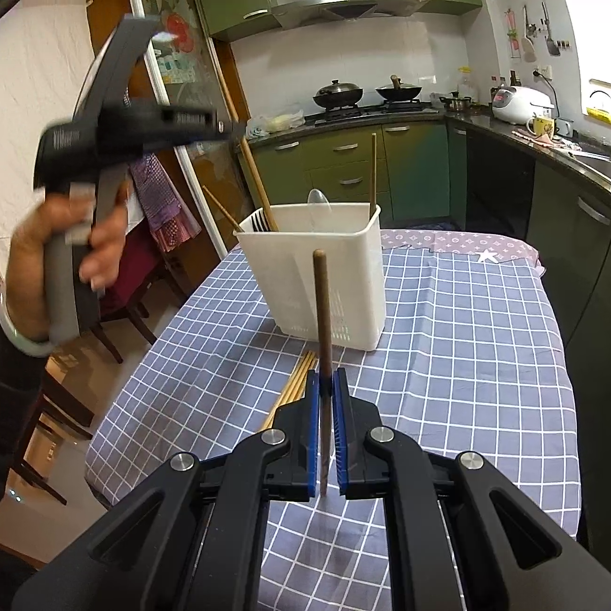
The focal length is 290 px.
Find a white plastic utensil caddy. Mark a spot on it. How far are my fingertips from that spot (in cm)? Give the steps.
Where the fingertips would meet: at (323, 389), depth ≈ 12.9 cm
White plastic utensil caddy: at (280, 257), depth ≈ 27.6 cm
Ahead = object depth − fingertip depth = 27.6 − 12.9 = 14.7 cm
Right of the fingertips ≈ -4.0 cm
Down from the fingertips ≈ -8.7 cm
Straight-line distance = √(ahead² + right² + down²) = √(14.7² + (-4.0)² + (-8.7)²) = 17.5 cm
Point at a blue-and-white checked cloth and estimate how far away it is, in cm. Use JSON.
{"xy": [465, 370], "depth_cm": 28.3}
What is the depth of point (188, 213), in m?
1.23
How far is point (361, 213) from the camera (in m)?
0.27
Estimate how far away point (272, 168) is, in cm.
159.4
